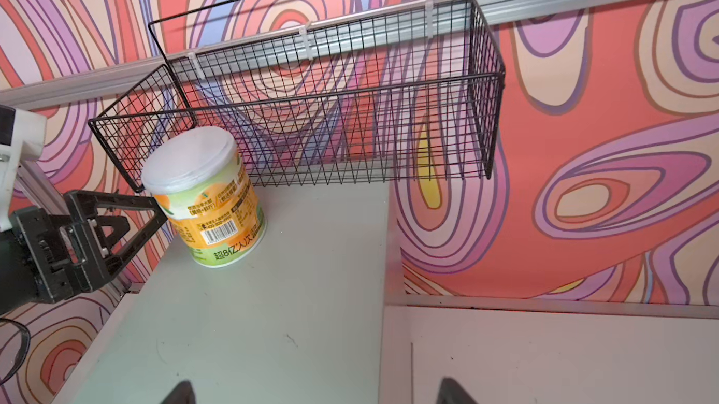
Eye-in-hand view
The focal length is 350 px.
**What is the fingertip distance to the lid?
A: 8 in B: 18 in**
A: 8 in

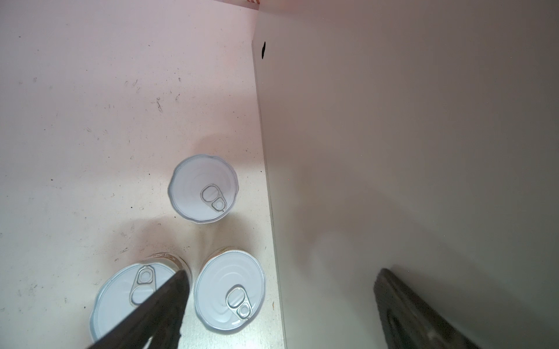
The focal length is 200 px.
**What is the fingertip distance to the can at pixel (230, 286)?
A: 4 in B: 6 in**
B: 6 in

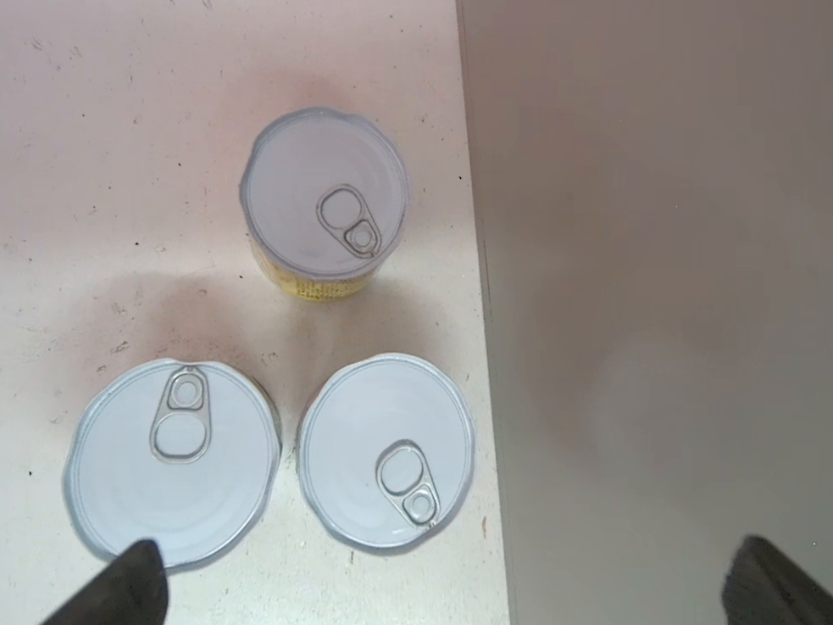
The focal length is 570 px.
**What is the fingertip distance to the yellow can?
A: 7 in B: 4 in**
A: 7 in

